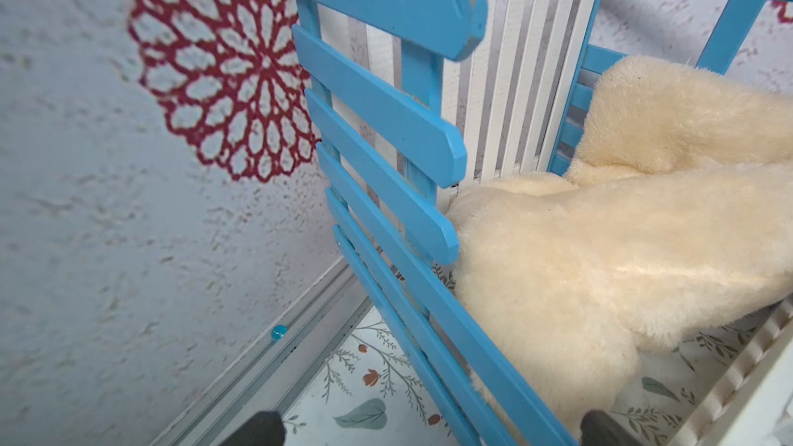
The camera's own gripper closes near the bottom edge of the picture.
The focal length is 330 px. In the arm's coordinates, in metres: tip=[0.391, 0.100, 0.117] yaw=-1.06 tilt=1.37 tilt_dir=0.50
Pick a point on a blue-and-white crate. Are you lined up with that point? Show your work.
Blue-and-white crate: at (396, 122)
Where the gripper would land if it went straight down: below the image
Offset right in the image ≈ -0.018 m
Offset up in the image ≈ 0.087 m
Image right, in the arm's axes = (cos(yaw), sin(yaw)) = (cos(-1.06), sin(-1.06)) = (0.489, -0.872)
Image up, in the arm's axes = (-sin(yaw), cos(yaw)) = (0.872, 0.489)
Move = offset right × image right + offset up × image up = -0.018 × (0.489, -0.872) + 0.087 × (0.872, 0.489) = (0.067, 0.058) m
Target = tip + move = (0.391, 0.100) + (0.067, 0.058) = (0.458, 0.158) m
Distance to move = √(0.067² + 0.058²) = 0.089 m
Lined up (within 0.02 m)? 0.089 ≥ 0.02, so no
